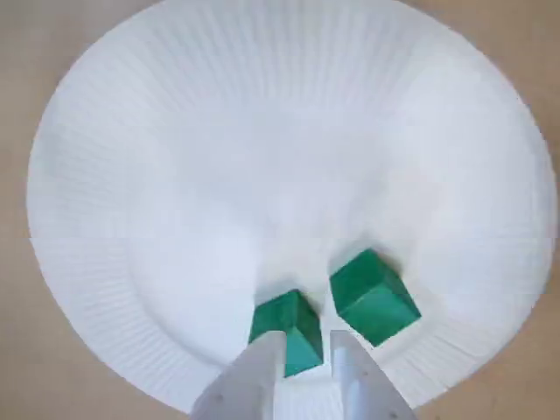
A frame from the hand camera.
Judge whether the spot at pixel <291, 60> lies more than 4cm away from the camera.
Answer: Yes
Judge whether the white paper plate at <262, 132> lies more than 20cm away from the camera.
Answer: No
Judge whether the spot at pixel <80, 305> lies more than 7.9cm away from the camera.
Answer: Yes
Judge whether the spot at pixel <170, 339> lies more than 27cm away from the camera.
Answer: No
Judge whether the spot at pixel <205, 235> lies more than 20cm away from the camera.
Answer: No
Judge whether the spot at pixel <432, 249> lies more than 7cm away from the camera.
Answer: Yes
